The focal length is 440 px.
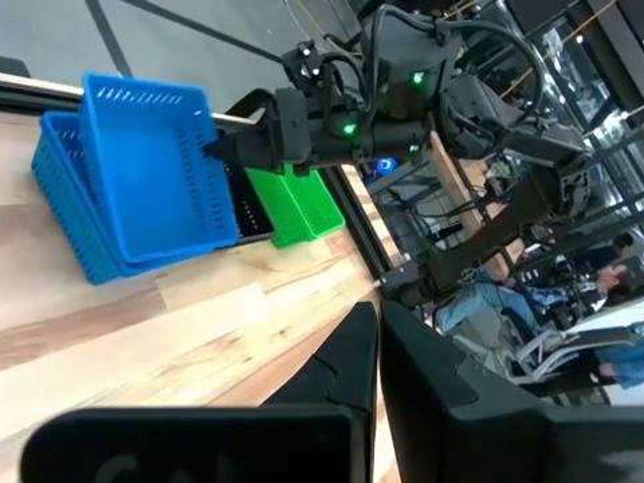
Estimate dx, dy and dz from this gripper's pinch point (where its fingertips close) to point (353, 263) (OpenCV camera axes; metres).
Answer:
(0.045, 0.021, 0.697)

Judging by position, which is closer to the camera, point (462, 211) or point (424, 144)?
point (424, 144)

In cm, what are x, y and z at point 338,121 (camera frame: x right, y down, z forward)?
(1.5, -10.7, 38.8)

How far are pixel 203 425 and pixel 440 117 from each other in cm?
39.9

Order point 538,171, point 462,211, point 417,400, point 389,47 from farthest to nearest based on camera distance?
point 462,211 > point 538,171 > point 389,47 > point 417,400

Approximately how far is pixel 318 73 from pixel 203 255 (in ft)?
0.822

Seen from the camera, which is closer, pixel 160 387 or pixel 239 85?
pixel 160 387

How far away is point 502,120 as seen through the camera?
41.5 cm

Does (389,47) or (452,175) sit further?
(452,175)

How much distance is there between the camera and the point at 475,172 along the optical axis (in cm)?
219.9

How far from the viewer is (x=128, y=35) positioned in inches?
75.27

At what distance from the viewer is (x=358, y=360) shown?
0.072m

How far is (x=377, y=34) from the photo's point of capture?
34.4 cm

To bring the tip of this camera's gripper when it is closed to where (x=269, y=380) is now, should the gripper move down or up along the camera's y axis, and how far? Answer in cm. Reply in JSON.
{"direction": "down", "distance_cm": 14.2}

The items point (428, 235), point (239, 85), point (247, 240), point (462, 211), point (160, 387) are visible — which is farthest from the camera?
point (428, 235)

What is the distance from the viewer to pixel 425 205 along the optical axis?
2859 millimetres

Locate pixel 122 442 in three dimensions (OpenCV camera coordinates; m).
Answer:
(-0.017, 0.017, 0.036)

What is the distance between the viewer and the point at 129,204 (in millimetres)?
424

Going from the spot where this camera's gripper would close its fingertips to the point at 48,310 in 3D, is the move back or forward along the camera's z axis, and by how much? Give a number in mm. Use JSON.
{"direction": "forward", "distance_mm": 246}

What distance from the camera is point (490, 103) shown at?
1.347ft

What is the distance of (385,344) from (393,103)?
1.090 ft

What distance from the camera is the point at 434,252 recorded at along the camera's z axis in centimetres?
82.3

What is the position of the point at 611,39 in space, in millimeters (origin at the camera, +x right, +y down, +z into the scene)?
(2271, -1586, 3320)

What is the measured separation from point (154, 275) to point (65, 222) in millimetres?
100

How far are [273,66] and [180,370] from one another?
2863 millimetres

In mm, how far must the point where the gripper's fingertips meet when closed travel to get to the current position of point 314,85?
327

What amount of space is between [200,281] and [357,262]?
38.2 centimetres
